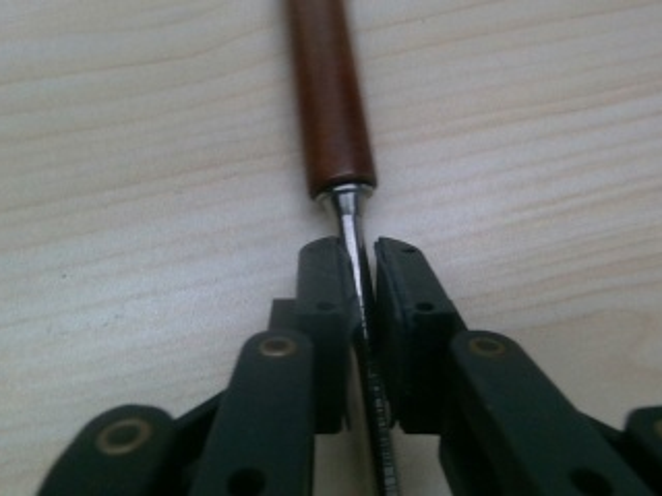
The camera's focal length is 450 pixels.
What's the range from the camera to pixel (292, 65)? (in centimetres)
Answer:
I'd say 12.1 centimetres.
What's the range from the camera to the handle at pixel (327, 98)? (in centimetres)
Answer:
I'd say 10.6 centimetres.
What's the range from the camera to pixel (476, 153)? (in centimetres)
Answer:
I'd say 12.5 centimetres.
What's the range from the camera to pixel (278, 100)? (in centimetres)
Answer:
I'd say 12.5 centimetres.
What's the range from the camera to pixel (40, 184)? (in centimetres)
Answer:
I'd say 11.5 centimetres.
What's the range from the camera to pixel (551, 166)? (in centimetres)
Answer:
I'd say 12.5 centimetres.
